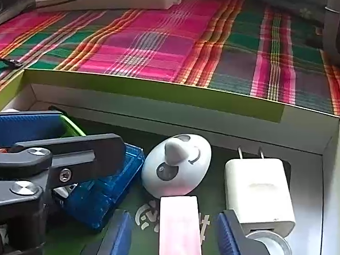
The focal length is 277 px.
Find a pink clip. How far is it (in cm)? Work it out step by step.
Location: (180, 247)
Edges: (159, 248), (201, 248)
Span in the image = 201 - 159 = 42 px
Real span ≈ 1.7 cm
Distance = focal length · real span / span in the image = 277 · 1.7 / 42 = 11.2 cm
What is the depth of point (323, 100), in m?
0.21
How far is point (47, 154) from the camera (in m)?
0.08
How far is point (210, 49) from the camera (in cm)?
27.2
